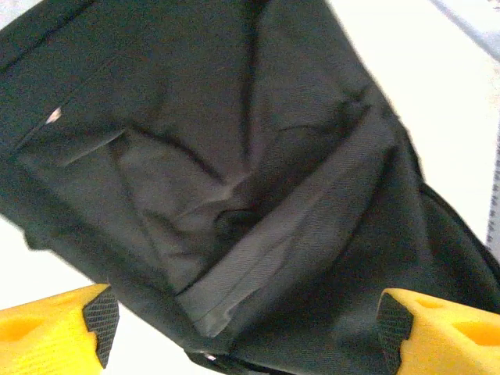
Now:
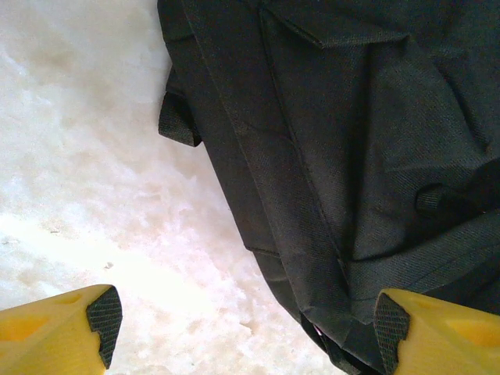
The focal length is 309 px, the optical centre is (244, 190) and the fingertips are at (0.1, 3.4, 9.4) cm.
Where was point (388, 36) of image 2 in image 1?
[110, 137]
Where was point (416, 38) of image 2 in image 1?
[137, 127]
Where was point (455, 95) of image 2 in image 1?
[187, 153]
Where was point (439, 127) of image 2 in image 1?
[183, 179]
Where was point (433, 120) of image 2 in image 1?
[175, 176]
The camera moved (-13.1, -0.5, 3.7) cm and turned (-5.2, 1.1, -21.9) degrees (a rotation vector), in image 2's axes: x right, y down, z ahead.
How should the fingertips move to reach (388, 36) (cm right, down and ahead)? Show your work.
Same point in image 1: (110, 137)
Lens distortion: small
Corrected for the turn = (110, 137) rotated by (5.2, -1.1, 21.9) degrees = (135, 58)
Parallax in x = 135 - 388 = -253 px
Pixels from centre = 135 - 244 = -109 px
Depth = (focal length * move right - pixels from centre * move ahead) / parallax = (309 * (-13.1) - (-109) * 3.7) / (-253) = (-4047.9 - (-403.3)) / (-253) = -3644.6 / (-253) = 14.4 cm
Right of the camera: about 6.8 cm
Down from the camera: about -7.3 cm
Offset = (right, down, depth) - fingertips = (6.8, -7.3, 14.4) - (0.1, 3.4, 9.4) = (6.7, -10.7, 5.0) cm
Would the fingertips close on that exact spot? no
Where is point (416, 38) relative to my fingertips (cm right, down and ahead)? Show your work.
Same point in image 1: (137, 127)
Lens distortion: small
Corrected for the turn = (137, 127) rotated by (5.2, -1.1, 21.9) degrees = (165, 59)
Parallax in x = 165 - 416 = -251 px
Pixels from centre = 165 - 244 = -79 px
Depth = (focal length * move right - pixels from centre * move ahead) / parallax = (309 * (-13.1) - (-79) * 3.7) / (-251) = (-4047.9 - (-292.3)) / (-251) = -3755.6 / (-251) = 15.0 cm
Right of the camera: about 8.5 cm
Down from the camera: about -7.5 cm
Offset = (right, down, depth) - fingertips = (8.5, -7.5, 15.0) - (0.1, 3.4, 9.4) = (8.4, -10.9, 5.6) cm
Would the fingertips close on that exact spot? no
